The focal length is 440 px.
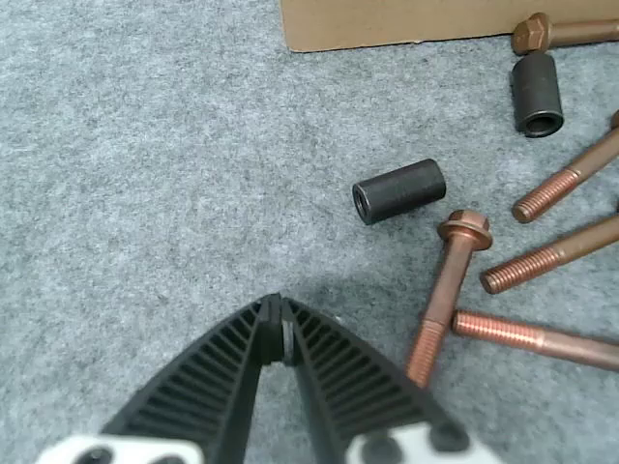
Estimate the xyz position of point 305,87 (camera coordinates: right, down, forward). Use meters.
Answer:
(-0.001, -0.072, 0.218)

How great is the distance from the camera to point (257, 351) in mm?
111

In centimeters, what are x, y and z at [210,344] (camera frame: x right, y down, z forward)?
(-2.3, 2.7, 10.4)

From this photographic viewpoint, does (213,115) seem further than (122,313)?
Yes

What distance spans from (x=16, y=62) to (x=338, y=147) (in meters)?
0.183

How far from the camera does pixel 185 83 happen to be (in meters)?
0.223

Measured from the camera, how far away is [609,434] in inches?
5.78

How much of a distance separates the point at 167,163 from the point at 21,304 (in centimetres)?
8.3

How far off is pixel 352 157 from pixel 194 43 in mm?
111

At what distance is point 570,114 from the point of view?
0.202 m

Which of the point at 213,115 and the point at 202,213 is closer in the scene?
the point at 202,213

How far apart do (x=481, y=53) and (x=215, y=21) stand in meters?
0.143

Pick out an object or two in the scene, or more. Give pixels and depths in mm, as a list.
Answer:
- lone sleeve (398, 189): 172 mm

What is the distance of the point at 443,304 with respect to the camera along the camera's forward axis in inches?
6.21

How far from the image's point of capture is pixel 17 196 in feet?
0.648

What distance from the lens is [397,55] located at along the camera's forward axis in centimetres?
22.4

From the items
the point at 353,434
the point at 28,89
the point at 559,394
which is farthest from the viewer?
the point at 28,89

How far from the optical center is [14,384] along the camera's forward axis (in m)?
0.163
